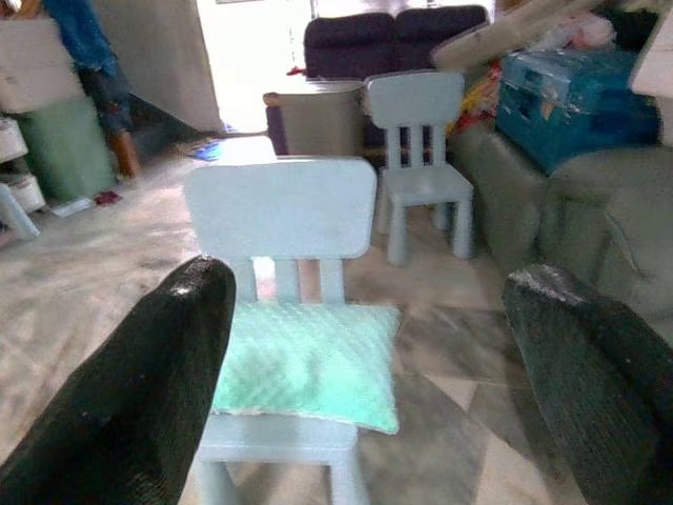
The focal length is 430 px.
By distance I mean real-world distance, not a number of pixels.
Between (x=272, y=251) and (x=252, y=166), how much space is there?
170 mm

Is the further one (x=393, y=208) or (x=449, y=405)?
(x=393, y=208)

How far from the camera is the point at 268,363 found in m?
0.73

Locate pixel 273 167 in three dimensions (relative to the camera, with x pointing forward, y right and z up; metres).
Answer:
(0.802, -0.118, 0.152)

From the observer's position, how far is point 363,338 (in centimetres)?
76.2

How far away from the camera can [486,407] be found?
106.4 centimetres

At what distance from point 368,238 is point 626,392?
2.506ft

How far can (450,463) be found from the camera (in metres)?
0.95

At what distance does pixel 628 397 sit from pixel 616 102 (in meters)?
1.10

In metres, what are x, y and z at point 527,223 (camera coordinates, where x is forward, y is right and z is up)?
(1.097, 0.487, 0.065)

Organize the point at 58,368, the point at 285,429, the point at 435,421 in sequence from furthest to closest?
the point at 58,368, the point at 435,421, the point at 285,429

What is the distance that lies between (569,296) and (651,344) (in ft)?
0.06

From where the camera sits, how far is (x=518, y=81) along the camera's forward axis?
132.6cm

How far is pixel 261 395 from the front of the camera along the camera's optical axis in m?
0.71

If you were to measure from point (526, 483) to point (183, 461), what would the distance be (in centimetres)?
103.1

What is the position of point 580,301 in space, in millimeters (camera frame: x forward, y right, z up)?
(79, 45, -10)

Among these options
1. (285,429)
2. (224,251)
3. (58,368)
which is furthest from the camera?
(58,368)

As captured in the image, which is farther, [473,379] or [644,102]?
[473,379]

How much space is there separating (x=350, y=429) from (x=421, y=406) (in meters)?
0.44

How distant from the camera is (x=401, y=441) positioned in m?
1.00

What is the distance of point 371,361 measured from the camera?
2.388 ft

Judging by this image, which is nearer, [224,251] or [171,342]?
[171,342]

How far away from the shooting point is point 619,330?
70 mm
